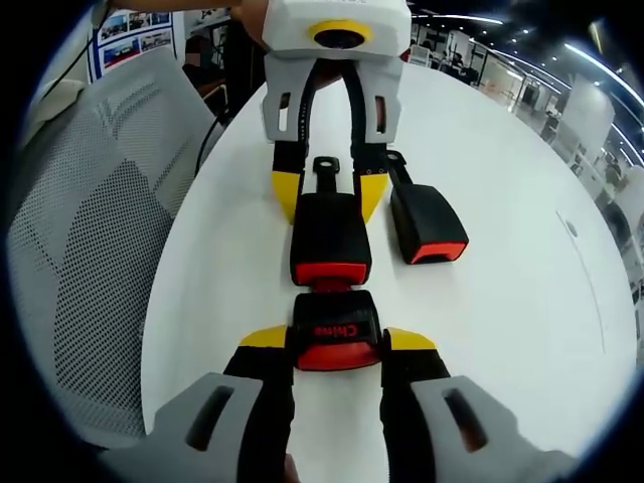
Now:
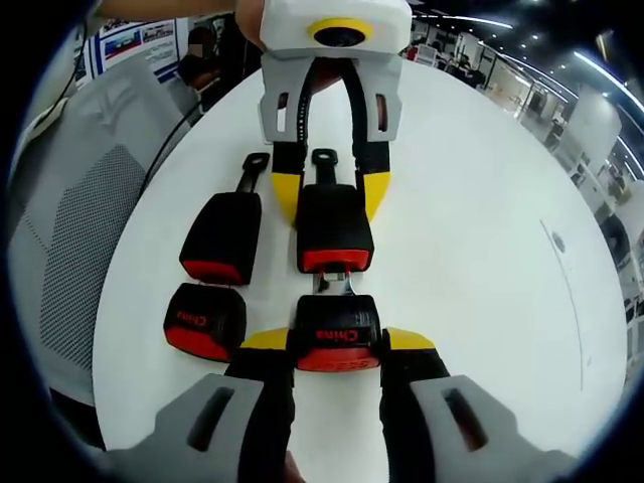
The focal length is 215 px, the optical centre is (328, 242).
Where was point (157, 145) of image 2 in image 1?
[194, 143]
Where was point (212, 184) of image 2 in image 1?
hidden
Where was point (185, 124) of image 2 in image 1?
[219, 126]
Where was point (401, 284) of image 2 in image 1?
[478, 272]
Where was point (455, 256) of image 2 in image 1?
[506, 247]
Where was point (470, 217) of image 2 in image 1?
[508, 215]
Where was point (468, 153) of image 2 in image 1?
[492, 157]
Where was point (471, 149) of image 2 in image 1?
[494, 153]
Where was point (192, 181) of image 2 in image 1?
[252, 180]
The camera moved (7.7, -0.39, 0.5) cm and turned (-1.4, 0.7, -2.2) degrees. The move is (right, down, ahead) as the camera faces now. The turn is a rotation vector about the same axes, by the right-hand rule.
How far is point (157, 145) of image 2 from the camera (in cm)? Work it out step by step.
Same point in image 1: (194, 143)
Lens distortion: too large to triangulate
Estimated depth ≈ 22.7 cm
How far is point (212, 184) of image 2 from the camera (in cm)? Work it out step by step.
Same point in image 1: hidden, so can't triangulate
Estimated depth ≈ 20.5 cm
